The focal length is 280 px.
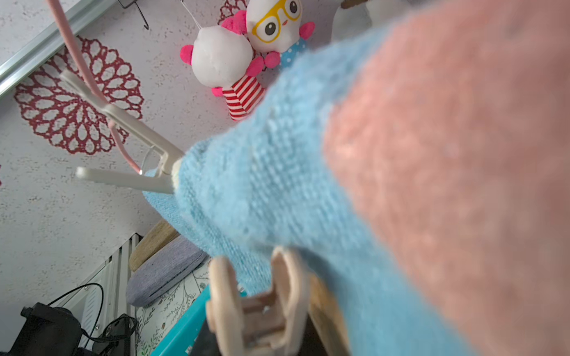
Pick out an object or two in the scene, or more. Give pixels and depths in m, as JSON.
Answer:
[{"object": "beige clothespin", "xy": [255, 320], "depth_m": 0.074}]

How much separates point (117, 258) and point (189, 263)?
0.295 metres

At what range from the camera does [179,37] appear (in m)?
0.519

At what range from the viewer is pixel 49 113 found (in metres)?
0.465

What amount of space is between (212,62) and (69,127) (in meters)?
0.302

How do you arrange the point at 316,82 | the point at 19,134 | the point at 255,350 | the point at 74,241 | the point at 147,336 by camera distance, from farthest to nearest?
the point at 74,241, the point at 19,134, the point at 147,336, the point at 255,350, the point at 316,82

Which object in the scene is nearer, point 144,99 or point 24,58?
point 24,58

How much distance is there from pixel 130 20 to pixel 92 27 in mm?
65

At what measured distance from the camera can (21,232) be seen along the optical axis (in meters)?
0.514

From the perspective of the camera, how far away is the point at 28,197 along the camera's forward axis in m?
0.498

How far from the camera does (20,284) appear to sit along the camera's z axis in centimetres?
54.9

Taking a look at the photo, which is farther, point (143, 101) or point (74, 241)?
point (74, 241)

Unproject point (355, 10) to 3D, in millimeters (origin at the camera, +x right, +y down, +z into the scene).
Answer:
(117, -265, 467)

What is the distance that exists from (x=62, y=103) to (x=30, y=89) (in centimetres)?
5.0

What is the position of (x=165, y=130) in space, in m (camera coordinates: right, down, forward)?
(-0.264, -0.098, 0.577)

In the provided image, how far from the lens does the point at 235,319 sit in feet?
0.224

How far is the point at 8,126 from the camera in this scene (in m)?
0.444

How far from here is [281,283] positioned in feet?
0.247
